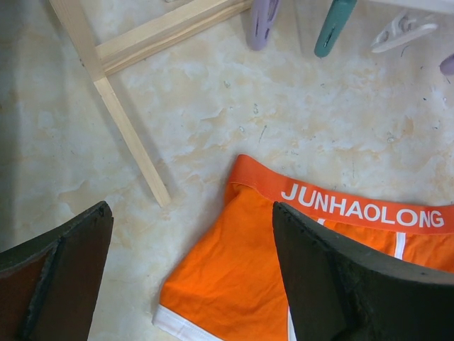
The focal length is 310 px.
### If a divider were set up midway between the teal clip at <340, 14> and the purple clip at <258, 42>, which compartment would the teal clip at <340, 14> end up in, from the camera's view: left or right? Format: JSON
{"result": "right"}

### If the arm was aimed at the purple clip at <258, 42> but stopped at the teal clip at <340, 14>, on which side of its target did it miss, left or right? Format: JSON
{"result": "right"}

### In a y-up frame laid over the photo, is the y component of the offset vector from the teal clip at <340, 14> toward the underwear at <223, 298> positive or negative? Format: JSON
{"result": "negative"}

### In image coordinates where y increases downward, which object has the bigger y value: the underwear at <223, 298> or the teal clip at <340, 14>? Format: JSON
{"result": "the underwear"}

